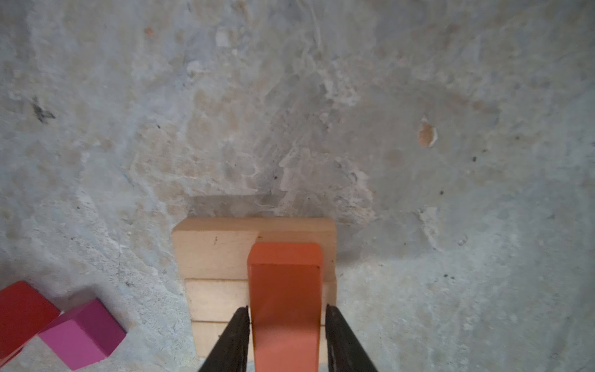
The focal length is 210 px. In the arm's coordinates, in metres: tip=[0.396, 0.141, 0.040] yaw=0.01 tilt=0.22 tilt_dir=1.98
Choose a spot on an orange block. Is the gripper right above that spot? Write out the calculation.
Orange block: at (285, 290)
Going straight down, the gripper lands at: (284, 319)
Gap right in the image ≈ 0.001 m
Gap up in the image ≈ 0.020 m
Image right, in the arm's axes = (cos(yaw), sin(yaw)) = (cos(0.01), sin(0.01)) = (1.000, 0.010)
Image up, in the arm's axes = (-sin(yaw), cos(yaw)) = (-0.010, 1.000)
Move = gap right × image right + gap up × image up = 0.001 × (1.000, 0.010) + 0.020 × (-0.010, 1.000) = (0.001, 0.020) m
Target = tip + move = (0.396, 0.141) + (0.001, 0.020) = (0.397, 0.161) m
Length of the move = √(0.001² + 0.020²) = 0.02002 m
Lined up (within 0.02 m)? 0.02002 ≥ 0.02, so no
